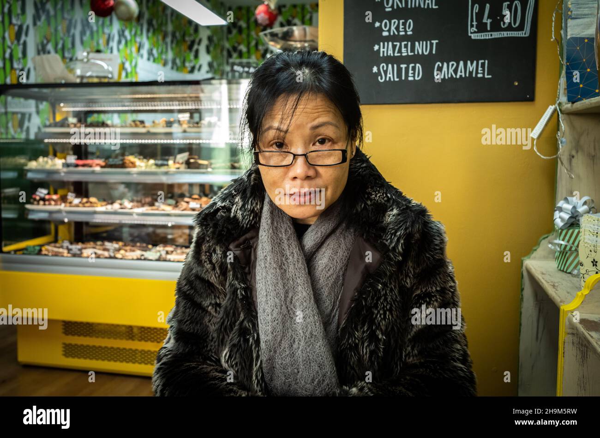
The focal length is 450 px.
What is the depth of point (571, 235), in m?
1.679
